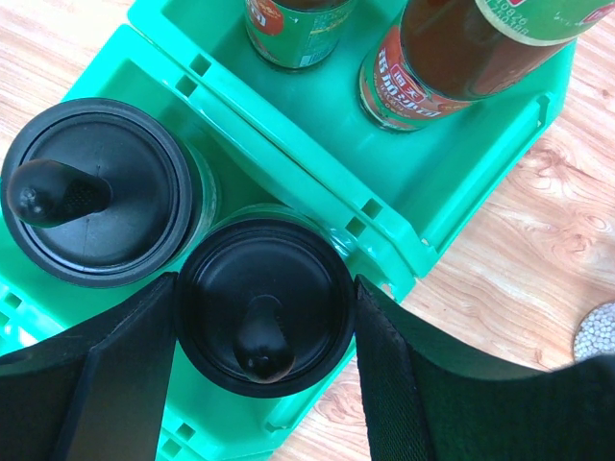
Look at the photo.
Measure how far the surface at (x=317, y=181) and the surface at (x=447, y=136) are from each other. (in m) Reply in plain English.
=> Just about 0.119 meters.
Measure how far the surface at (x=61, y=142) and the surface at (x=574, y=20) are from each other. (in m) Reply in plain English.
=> Just about 0.149 meters.
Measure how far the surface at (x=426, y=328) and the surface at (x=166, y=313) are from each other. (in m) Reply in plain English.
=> Just about 0.075 meters.
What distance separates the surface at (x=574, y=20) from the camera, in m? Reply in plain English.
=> The camera is 0.110 meters from the surface at (x=574, y=20).
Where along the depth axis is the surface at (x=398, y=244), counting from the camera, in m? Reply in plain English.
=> The surface at (x=398, y=244) sits about 0.176 meters away.
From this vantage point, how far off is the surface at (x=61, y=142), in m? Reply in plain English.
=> Its depth is about 0.125 meters.
